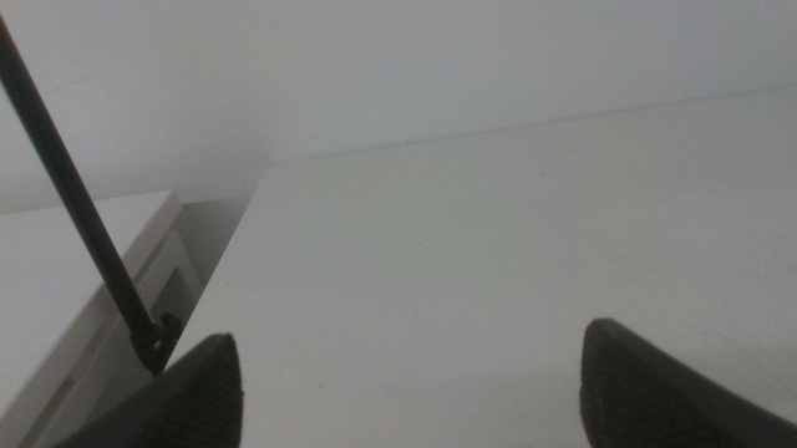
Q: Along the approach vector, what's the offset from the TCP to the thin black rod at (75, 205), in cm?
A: It's 28.2 cm.
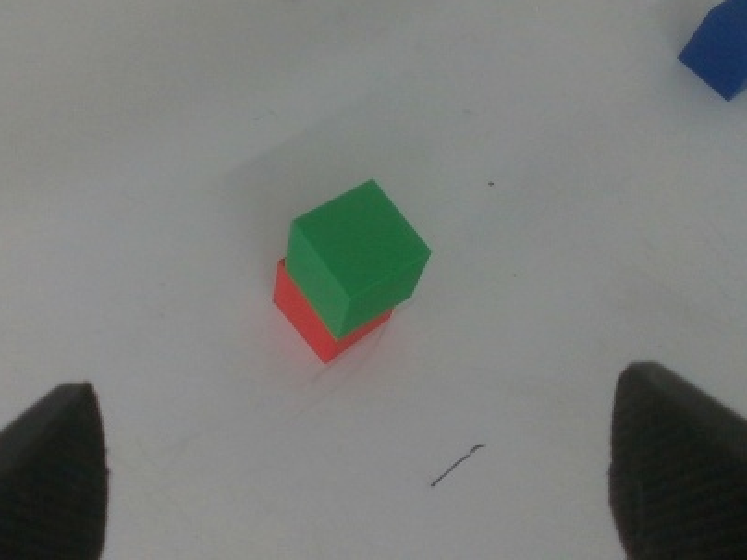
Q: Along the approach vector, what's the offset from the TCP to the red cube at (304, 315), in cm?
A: It's 33.0 cm.
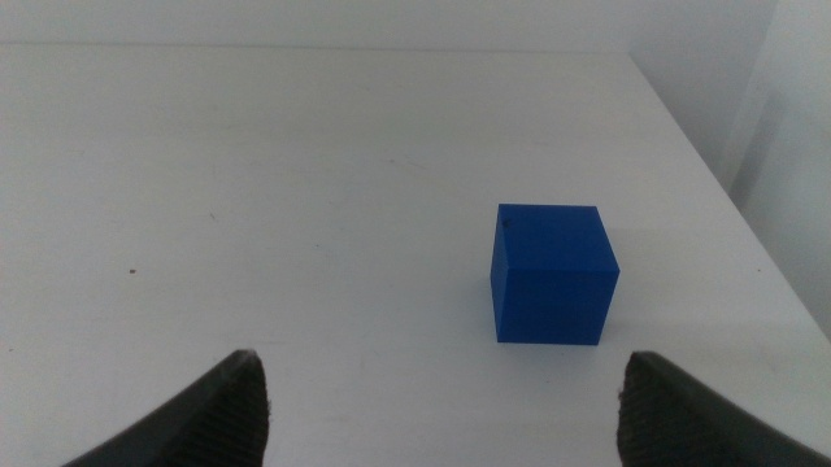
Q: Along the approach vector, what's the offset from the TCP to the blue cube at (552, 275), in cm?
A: It's 14.8 cm.
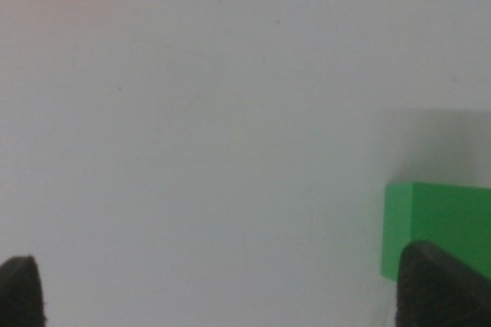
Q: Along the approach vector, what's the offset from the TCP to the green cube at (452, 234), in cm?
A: It's 14.5 cm.
